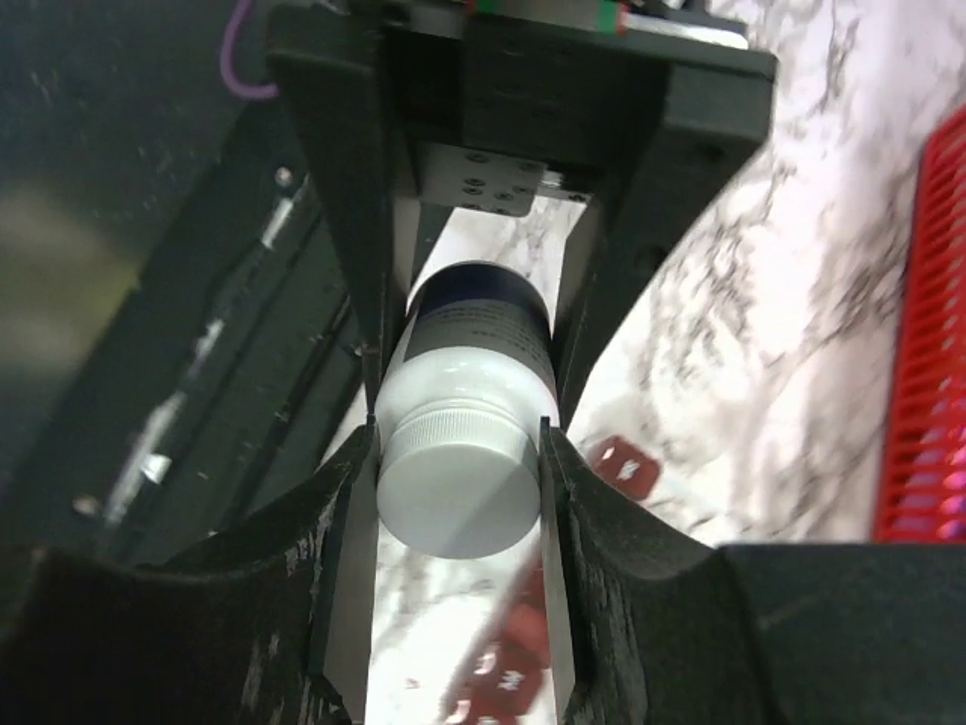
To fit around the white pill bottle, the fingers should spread 47 millimeters.
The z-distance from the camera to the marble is 418 millimeters.
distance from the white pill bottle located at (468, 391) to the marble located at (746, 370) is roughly 333 millimeters
